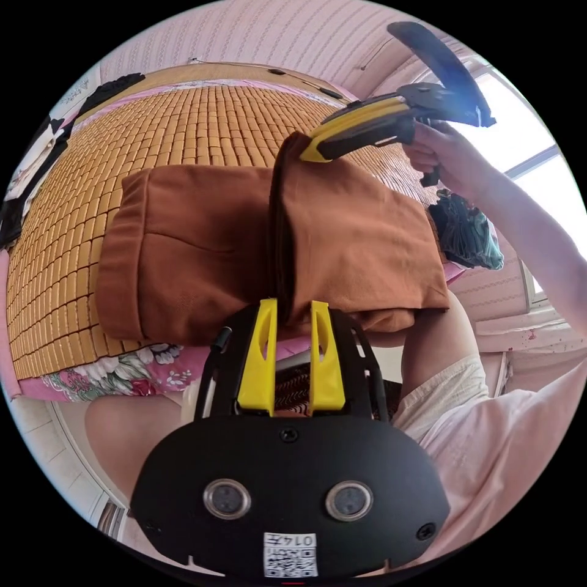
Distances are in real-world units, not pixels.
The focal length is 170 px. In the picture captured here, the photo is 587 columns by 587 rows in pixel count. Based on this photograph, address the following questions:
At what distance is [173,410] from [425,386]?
0.418 meters

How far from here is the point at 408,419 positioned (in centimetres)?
22.4

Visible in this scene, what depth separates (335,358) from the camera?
0.080 metres

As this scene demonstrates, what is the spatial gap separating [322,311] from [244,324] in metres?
0.049

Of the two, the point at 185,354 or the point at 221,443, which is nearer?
the point at 221,443

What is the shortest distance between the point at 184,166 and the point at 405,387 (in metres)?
0.505

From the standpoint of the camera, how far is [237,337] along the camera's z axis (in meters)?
0.088

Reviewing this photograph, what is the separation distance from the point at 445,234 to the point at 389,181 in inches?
10.67

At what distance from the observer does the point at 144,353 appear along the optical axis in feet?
0.483

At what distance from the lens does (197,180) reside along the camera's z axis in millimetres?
145

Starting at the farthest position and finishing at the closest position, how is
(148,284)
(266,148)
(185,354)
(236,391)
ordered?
(266,148) > (185,354) > (148,284) > (236,391)

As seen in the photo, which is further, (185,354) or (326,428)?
(185,354)

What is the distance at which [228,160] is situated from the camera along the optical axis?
0.228 meters

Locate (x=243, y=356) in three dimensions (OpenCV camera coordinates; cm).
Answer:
(-2.5, 2.7, 7.8)

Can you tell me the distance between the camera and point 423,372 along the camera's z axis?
0.273 metres

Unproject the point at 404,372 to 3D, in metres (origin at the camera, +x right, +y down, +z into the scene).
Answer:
(0.242, 0.161, 0.322)

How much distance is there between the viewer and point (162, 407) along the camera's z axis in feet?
0.544

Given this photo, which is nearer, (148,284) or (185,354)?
(148,284)

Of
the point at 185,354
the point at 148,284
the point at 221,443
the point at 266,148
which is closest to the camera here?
the point at 221,443

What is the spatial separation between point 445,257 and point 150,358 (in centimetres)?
79.0

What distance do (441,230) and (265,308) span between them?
706 mm

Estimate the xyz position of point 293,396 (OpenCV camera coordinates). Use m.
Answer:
(-0.009, 0.280, 0.456)

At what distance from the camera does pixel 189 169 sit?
5.49 inches
